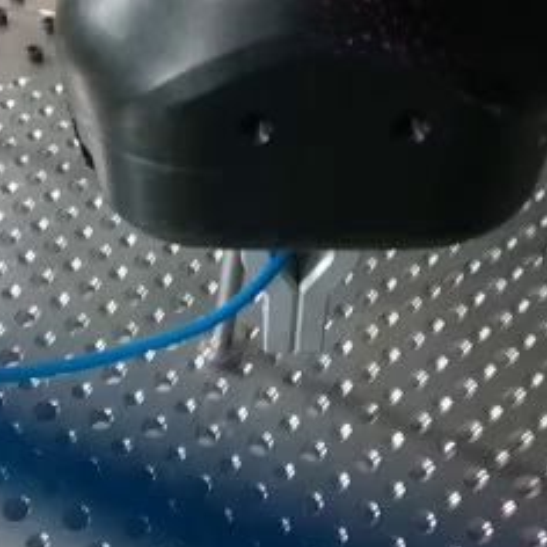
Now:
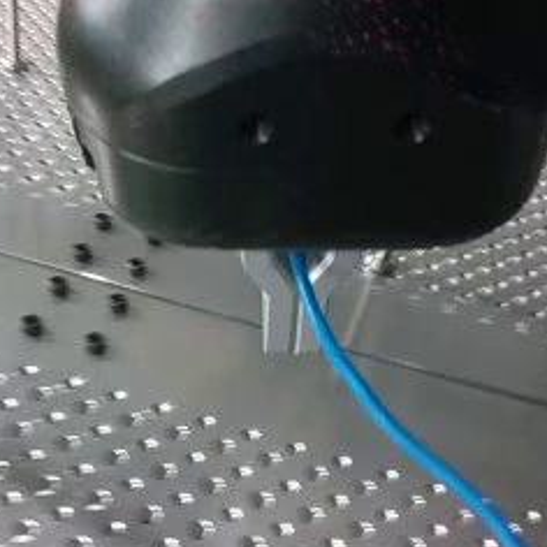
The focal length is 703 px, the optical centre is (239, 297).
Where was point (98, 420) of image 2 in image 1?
[47, 102]
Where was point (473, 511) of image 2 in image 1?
hidden
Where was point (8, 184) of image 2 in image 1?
out of view
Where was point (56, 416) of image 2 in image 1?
[14, 101]
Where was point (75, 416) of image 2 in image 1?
[28, 101]
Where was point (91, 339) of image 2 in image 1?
[34, 49]
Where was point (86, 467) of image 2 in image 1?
[42, 130]
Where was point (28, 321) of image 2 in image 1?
out of view
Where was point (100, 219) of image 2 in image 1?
out of view
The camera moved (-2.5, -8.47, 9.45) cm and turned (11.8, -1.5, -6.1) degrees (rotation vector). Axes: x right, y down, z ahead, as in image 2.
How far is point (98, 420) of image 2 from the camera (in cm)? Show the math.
Match in image 1: (47, 102)
Lens distortion: small
Corrected for the turn = (47, 102) rotated by (-11.8, 1.5, 6.1) degrees = (87, 235)
Parallax in y = 235 − 420 = -185 px
Pixels from centre = 235 − 297 = -62 px
Depth = (focal length × move down − pixels from centre × move ahead) ÷ parallax = (703 × (-8.47) − (-62) × 9.45) ÷ (-185) = (-5954.41 − (-585.9)) ÷ (-185) = -5368.51 ÷ (-185) = 29.0 cm
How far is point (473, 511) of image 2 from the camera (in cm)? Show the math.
Match in image 1: hidden, so can't triangulate
Depth ≈ 28.8 cm
